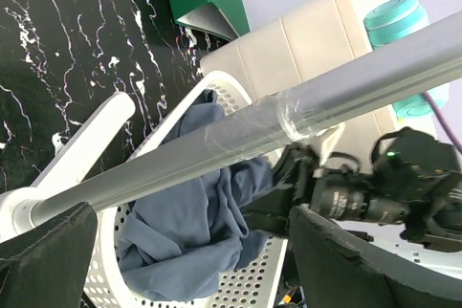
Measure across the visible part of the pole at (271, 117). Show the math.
Real size ≈ 2.2 cm
Endpoints: (264, 99), (284, 145)
Size in the image = √((284 - 264)² + (145 - 99)²) = 50 px
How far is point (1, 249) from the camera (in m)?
0.095
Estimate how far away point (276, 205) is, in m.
0.416
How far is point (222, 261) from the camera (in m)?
0.379
